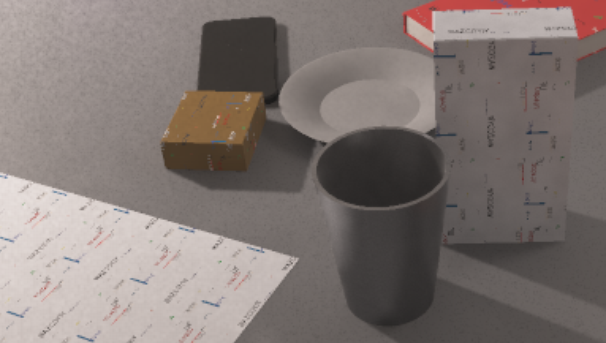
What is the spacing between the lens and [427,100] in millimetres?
912

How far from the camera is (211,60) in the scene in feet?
3.270

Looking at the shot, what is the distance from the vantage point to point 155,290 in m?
0.766

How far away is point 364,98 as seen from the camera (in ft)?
3.050

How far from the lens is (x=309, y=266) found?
769 mm

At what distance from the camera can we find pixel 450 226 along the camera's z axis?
76.2 centimetres

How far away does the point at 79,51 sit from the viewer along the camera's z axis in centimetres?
104.9

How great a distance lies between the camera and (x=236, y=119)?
0.881 metres
